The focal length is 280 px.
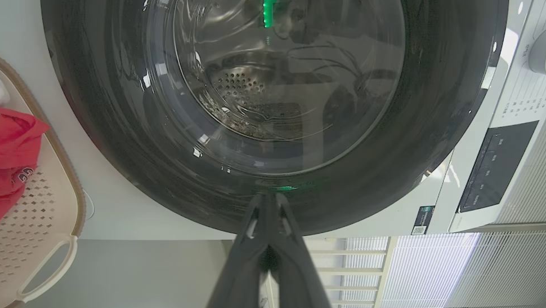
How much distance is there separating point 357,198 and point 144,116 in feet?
1.00

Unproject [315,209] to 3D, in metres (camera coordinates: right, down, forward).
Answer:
(0.061, 0.080, 0.397)

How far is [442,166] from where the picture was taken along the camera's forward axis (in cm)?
39.9

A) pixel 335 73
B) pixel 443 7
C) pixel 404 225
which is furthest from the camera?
pixel 404 225

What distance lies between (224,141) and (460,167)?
0.35 m

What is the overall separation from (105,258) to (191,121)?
0.54 metres

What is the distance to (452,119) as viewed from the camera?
12.14 inches

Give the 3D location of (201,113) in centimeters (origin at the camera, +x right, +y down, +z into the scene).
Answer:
(-10.3, -5.9, 39.6)

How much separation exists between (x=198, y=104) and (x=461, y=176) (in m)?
0.40

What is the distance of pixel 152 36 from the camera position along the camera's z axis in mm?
324

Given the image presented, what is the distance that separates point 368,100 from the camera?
0.35 metres

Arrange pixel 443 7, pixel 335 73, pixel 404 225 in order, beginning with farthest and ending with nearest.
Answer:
1. pixel 404 225
2. pixel 335 73
3. pixel 443 7

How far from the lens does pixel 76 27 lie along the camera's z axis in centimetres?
28.3

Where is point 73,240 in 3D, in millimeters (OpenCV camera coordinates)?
(-299, 130, 396)

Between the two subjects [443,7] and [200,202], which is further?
[200,202]

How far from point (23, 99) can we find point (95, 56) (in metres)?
0.15

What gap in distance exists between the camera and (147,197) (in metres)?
0.45

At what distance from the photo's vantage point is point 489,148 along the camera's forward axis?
1.266ft

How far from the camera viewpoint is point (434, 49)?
0.960ft

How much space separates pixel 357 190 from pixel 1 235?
52.6cm

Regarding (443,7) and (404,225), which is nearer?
(443,7)

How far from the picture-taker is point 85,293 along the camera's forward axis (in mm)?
612

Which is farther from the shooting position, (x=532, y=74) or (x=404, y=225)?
(x=404, y=225)
